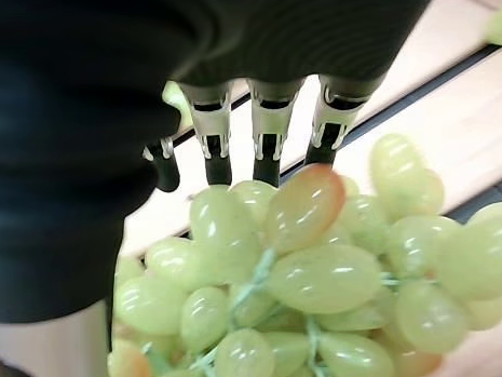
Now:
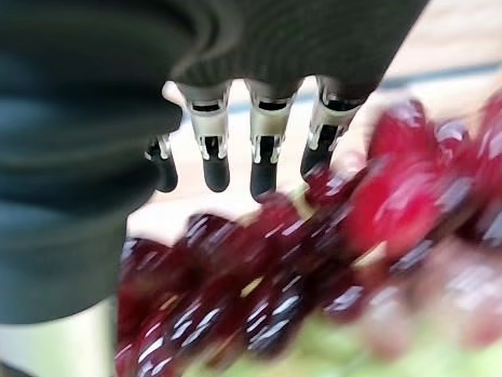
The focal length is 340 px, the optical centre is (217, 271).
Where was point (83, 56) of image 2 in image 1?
on the gripper
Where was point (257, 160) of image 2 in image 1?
on the gripper
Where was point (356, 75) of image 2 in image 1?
on the gripper
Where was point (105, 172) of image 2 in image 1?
on the gripper
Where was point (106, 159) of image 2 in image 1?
on the gripper
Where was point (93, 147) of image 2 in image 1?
on the gripper
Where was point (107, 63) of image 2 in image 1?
on the gripper
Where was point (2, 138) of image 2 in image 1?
on the gripper
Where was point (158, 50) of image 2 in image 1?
on the gripper
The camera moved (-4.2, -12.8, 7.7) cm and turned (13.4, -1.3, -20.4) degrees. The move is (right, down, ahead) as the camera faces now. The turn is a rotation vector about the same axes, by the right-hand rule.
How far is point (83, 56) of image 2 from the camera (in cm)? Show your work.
Match in image 1: it moves with the camera, so can't triangulate
Depth by eye ≈ 4.2 cm
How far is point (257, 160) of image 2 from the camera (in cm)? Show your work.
Match in image 1: it moves with the camera, so can't triangulate
Depth by eye ≈ 15.2 cm
